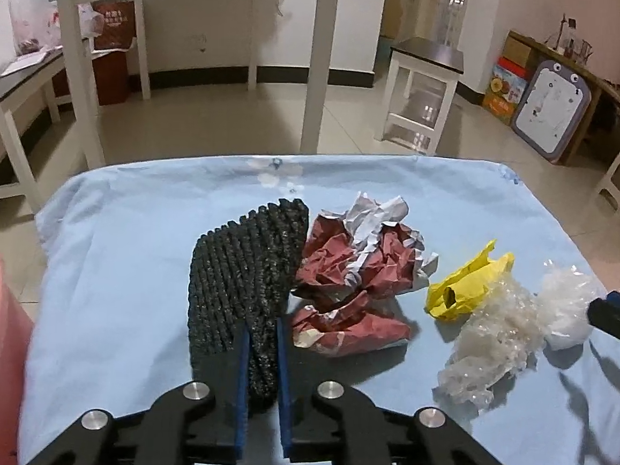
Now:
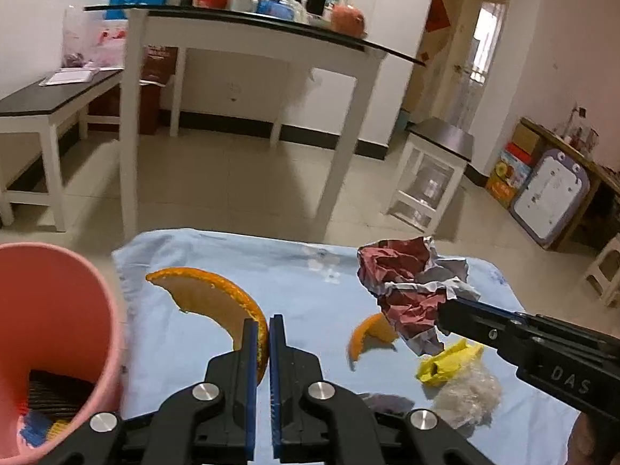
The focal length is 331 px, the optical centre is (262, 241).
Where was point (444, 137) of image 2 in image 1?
[432, 54]
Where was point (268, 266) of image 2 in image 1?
[207, 195]
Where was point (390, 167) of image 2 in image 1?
[379, 92]
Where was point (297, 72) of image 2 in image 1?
[261, 8]
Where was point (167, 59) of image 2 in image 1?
[125, 23]
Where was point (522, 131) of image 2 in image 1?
[512, 44]
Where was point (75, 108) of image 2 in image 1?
[30, 90]
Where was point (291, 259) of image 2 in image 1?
[235, 177]
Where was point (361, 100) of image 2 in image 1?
[327, 13]
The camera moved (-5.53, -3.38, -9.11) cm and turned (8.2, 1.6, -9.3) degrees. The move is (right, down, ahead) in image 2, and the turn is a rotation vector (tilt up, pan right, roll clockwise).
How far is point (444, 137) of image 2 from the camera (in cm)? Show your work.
Match in image 1: (432, 54)
Lens distortion: too large to triangulate
Depth by eye ≈ 138.9 cm
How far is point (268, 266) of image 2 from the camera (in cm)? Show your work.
Match in image 1: (207, 195)
Lens distortion: small
Without the rotation = (207, 195) rotated by (-8.2, -1.6, 9.3) degrees = (202, 233)
Shift in x = 202 − 268 = -66 px
Pixels from centre = 202 − 262 = -60 px
Depth = (focal length × move right − pixels from centre × move ahead) / shift = (331 × (-5.53) − (-60) × (-9.11)) / (-66) = (-1830.43 − 546.6) / (-66) = -2377.03 / (-66) = 36.0 cm
